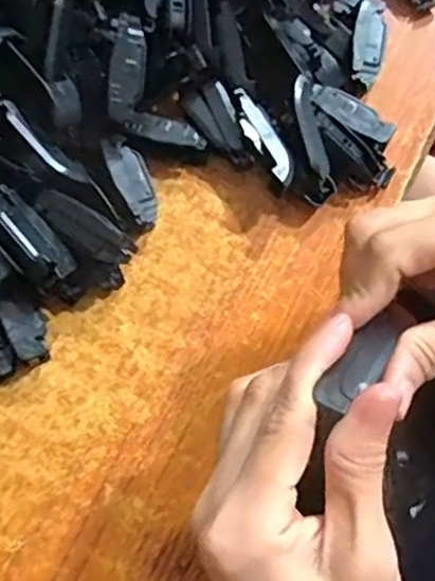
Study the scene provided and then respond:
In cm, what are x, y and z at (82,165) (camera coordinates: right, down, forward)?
(-6.2, -6.0, 31.2)

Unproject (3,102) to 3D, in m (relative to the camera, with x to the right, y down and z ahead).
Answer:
(-0.096, -0.087, 0.302)

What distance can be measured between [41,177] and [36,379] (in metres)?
0.09

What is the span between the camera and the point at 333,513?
20.9 centimetres

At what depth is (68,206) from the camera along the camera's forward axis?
300mm

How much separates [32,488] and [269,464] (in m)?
0.14

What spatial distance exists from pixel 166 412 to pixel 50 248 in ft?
0.30

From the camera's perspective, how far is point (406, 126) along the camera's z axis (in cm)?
32.7

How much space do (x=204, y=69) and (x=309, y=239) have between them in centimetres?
9.9

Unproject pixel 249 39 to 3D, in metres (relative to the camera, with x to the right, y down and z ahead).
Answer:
(0.017, -0.127, 0.318)

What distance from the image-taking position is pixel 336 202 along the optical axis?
0.32 metres

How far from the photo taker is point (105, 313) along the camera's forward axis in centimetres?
32.4

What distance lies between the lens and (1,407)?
0.32 meters

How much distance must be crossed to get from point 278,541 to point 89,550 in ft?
0.43

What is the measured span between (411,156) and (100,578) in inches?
9.56

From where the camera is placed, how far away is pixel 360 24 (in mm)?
322

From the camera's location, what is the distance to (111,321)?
0.32m

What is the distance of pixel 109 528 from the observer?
0.31 metres
